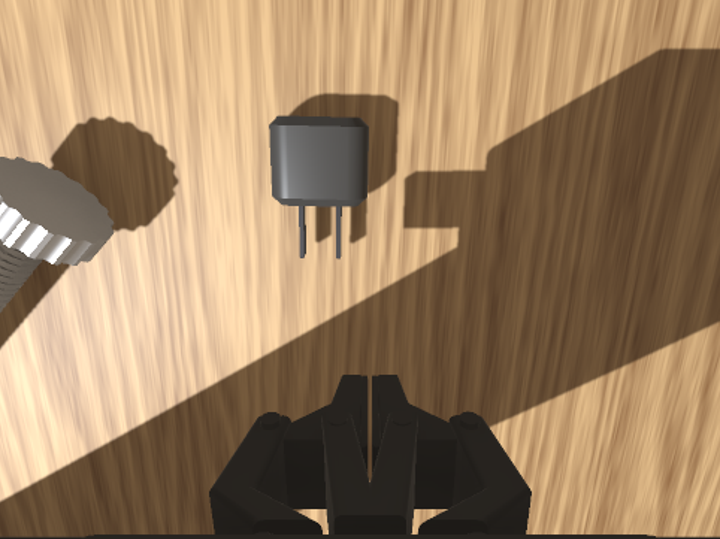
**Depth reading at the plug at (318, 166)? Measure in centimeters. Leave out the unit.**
14.7

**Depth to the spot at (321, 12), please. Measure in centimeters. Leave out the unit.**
15.0

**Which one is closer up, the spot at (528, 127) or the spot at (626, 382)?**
spot at (528, 127)

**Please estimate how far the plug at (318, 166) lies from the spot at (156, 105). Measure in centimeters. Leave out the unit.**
6.2

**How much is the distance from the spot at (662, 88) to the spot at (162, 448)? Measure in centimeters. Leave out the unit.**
23.8

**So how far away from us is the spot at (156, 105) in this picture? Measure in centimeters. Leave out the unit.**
15.9

